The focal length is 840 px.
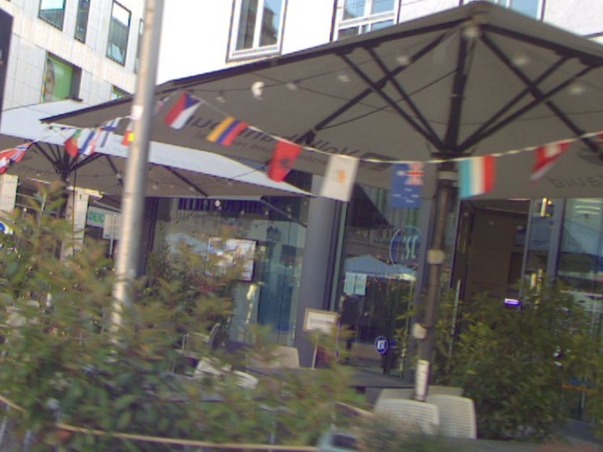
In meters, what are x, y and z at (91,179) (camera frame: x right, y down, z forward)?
(-3.21, -0.70, 12.56)

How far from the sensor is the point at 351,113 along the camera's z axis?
7143 mm

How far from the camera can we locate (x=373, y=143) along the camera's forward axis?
7668 millimetres

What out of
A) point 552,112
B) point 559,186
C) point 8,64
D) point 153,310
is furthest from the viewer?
point 559,186

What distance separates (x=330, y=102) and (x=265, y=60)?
7.63 ft

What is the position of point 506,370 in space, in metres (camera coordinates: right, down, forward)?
(1.52, 1.07, 6.77)

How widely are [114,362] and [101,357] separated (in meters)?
0.19

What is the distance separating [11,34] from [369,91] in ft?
9.51

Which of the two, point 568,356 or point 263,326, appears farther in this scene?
point 568,356

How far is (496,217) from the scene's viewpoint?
18281 mm

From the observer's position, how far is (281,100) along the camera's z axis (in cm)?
676

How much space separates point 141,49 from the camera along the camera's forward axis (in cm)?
449

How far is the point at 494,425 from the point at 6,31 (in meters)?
4.66

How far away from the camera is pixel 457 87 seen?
6049mm

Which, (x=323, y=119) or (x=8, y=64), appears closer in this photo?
(x=8, y=64)

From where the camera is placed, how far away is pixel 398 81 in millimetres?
5760

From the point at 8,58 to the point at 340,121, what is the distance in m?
3.11

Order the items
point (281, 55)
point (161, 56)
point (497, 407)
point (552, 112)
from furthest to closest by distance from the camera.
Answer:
point (497, 407)
point (552, 112)
point (161, 56)
point (281, 55)

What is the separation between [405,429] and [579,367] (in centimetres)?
207

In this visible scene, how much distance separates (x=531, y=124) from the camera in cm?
708

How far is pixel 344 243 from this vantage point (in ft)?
45.0

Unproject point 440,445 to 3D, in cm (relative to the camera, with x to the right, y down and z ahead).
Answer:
(73, 115, 474)

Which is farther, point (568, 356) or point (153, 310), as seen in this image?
point (568, 356)
